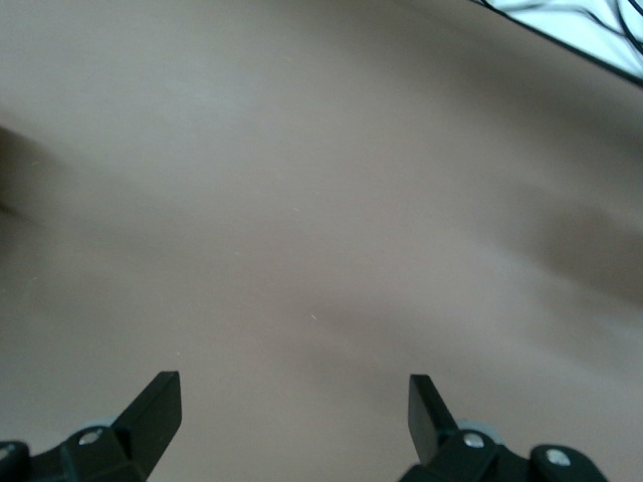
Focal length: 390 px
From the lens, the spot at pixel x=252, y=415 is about 53.3 cm away.
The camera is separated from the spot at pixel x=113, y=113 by 48.7 cm.
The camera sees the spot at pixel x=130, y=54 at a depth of 48.1 cm.
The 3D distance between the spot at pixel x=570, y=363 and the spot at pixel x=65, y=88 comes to 76.0 cm.
